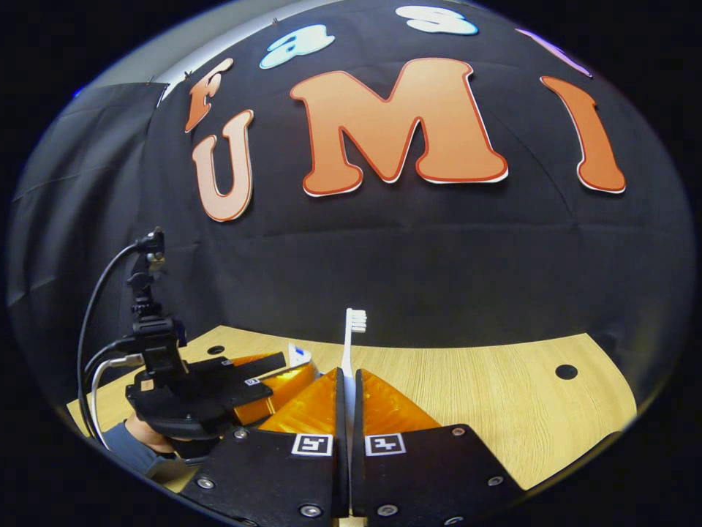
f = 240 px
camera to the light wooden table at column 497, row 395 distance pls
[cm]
Approx. 27.6 centimeters
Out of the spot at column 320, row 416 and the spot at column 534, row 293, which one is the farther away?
The spot at column 534, row 293
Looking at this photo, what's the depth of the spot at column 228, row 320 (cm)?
Approx. 69.7 centimeters
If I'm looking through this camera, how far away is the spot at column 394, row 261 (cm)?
Approx. 42.0 centimeters
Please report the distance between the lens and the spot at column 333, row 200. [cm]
Approx. 41.6 centimeters
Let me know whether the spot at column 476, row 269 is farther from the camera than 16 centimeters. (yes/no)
Yes
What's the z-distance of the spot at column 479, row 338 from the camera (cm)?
Approx. 41.8 centimeters
